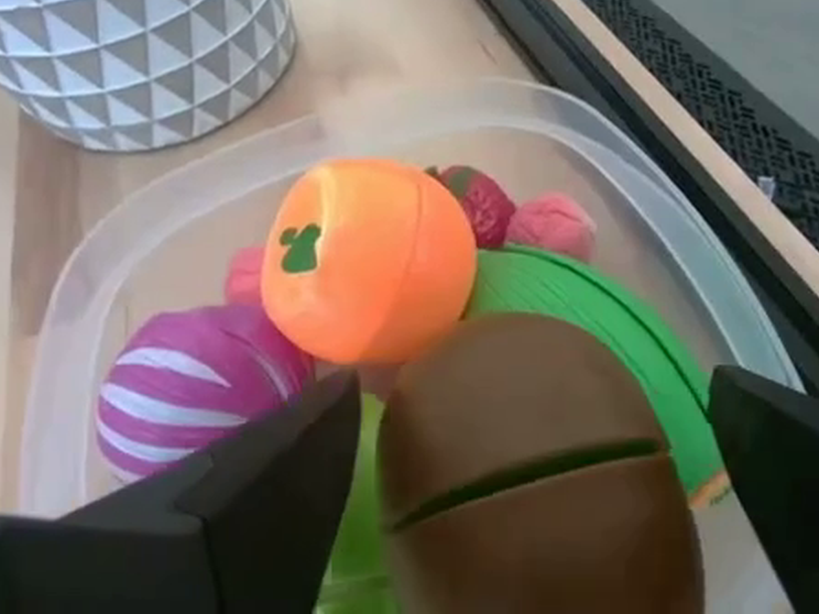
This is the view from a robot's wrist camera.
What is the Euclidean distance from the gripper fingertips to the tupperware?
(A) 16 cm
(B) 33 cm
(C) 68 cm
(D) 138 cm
(A)
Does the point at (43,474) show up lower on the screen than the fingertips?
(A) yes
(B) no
(A)
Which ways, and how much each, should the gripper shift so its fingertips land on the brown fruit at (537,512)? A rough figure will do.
Left: 0 cm; down: 0 cm; back: 3 cm
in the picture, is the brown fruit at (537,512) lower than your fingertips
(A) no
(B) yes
(B)
